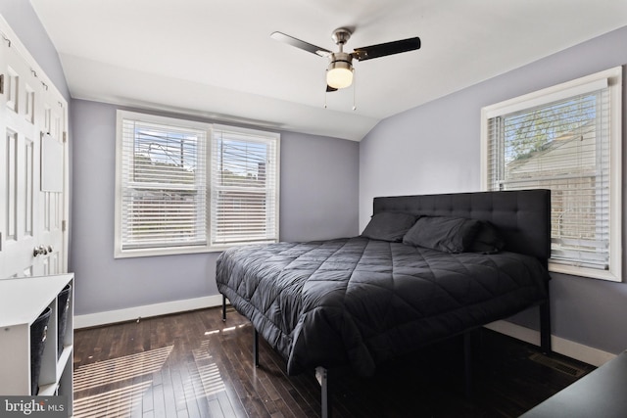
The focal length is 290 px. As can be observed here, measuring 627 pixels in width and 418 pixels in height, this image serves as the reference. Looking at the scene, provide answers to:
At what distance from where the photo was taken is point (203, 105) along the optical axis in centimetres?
333

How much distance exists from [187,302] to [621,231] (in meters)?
4.03

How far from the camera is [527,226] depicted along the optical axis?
8.38 ft

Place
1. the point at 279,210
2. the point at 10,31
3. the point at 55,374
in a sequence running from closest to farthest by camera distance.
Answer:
1. the point at 55,374
2. the point at 10,31
3. the point at 279,210

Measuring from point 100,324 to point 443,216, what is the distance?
148 inches

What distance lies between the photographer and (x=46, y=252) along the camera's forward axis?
2.01 m

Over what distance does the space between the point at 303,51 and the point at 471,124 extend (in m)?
1.94

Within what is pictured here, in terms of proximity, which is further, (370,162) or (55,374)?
(370,162)

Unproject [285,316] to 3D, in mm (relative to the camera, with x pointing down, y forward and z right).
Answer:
(592, 1602, -153)

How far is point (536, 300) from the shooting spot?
7.50 ft

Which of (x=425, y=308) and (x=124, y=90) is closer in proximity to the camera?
(x=425, y=308)

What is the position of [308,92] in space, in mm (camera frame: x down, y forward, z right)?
(-1319, 3297, -61)

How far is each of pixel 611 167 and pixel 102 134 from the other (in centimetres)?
451

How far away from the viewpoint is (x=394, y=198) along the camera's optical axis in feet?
12.9

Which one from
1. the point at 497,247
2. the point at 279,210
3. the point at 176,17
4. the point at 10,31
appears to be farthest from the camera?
the point at 279,210

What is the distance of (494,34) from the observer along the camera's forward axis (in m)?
2.21

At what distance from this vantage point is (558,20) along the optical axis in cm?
204

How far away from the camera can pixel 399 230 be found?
336 centimetres

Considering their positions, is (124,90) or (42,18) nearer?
(42,18)

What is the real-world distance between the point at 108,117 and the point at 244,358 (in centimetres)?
278

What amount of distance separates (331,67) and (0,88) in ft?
5.97

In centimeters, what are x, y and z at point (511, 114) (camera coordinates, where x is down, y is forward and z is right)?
(-91, 278, 189)

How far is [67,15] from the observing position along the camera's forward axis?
6.55 ft
